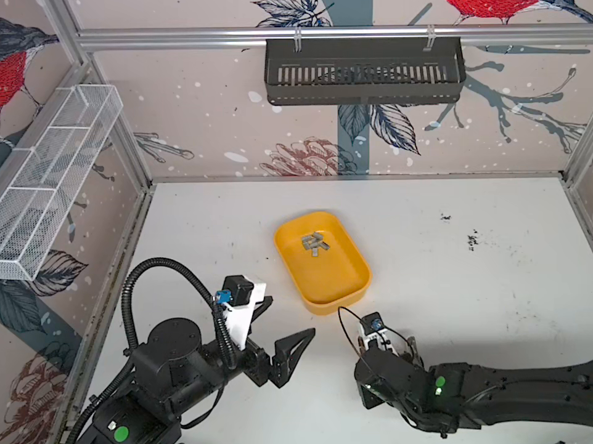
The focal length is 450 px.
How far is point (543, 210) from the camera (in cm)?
116.7
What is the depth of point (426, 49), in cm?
94.5
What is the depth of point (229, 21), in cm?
94.3
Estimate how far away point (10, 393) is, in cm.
78.0
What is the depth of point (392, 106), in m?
1.128
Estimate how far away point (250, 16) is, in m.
0.935
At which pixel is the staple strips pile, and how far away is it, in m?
(315, 241), 1.094 m
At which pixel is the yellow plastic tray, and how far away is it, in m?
(330, 276), 1.035 m
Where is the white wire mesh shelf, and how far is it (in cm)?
(12, 242), 71.1 cm
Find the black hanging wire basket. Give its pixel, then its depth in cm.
(431, 70), 95.2 cm
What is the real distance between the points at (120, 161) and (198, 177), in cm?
20.3
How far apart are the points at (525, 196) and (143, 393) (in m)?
1.036
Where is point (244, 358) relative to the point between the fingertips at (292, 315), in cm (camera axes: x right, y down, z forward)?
-5.5, 3.6, -8.6
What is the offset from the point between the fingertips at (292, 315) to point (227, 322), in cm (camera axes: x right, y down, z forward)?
-7.3, -1.4, -10.3
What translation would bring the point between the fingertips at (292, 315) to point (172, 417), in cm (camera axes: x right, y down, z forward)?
-12.1, 8.0, -16.1
